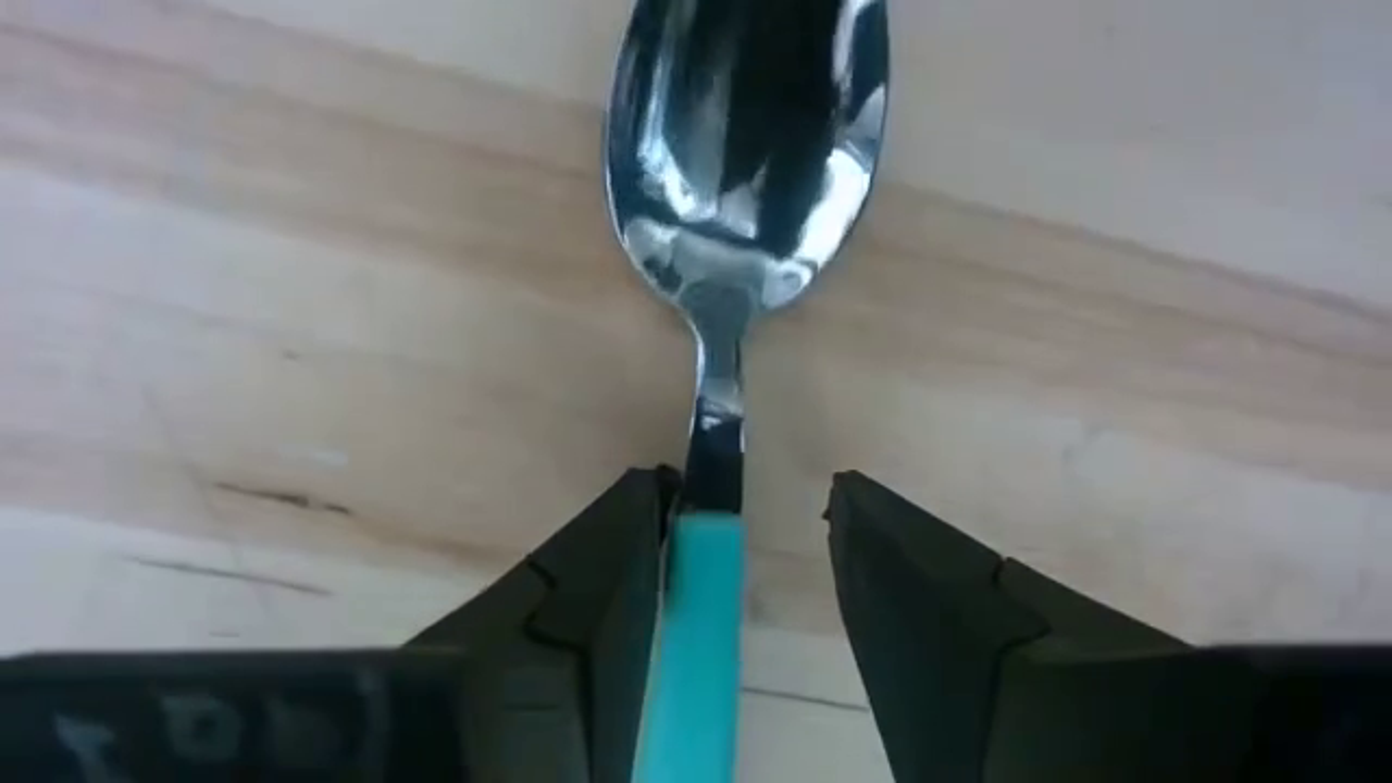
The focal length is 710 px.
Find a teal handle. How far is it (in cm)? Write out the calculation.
Location: (692, 675)
Opposite edges: (658, 646), (738, 651)
Size in the image = √((738 − 658)² + (651 − 646)²) = 80 px
Real size ≈ 1.1 cm
Distance from the camera = focal length × real size / size in the image = 710 × 1.1 / 80 = 9.8 cm
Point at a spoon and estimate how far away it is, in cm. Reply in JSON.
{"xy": [751, 79], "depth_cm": 8.7}
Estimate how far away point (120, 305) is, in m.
0.091
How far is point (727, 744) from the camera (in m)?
0.097
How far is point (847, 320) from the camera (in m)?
0.111
